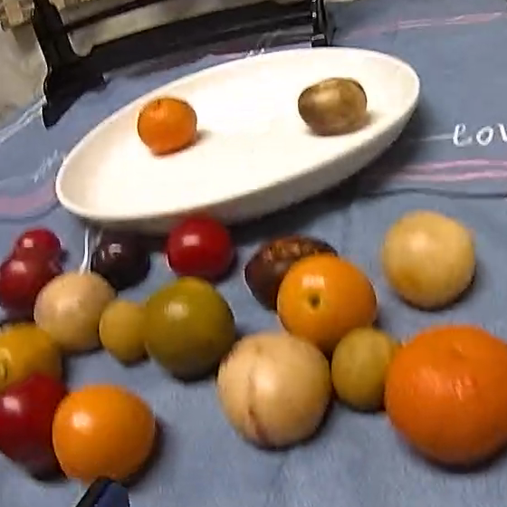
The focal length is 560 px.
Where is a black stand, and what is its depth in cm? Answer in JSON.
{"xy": [74, 72], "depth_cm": 60.6}
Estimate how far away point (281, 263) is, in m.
0.238
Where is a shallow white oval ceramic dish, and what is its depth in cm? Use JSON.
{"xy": [255, 158], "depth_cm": 35.5}
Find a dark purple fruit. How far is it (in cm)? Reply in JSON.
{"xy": [119, 257], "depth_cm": 27.3}
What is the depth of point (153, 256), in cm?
29.3
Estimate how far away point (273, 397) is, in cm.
17.8
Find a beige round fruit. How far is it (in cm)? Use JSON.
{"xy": [426, 257], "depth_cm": 21.4}
